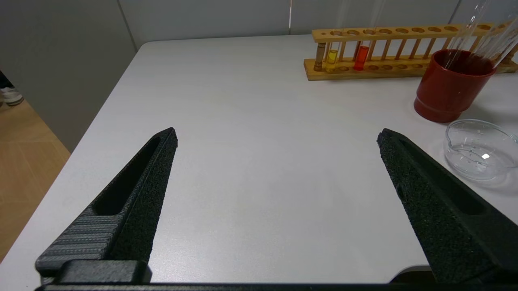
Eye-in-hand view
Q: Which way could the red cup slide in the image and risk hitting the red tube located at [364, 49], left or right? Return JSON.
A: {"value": "left"}
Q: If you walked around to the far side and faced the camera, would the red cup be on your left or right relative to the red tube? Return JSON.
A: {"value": "left"}
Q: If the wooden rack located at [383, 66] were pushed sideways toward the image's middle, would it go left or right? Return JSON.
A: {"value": "left"}
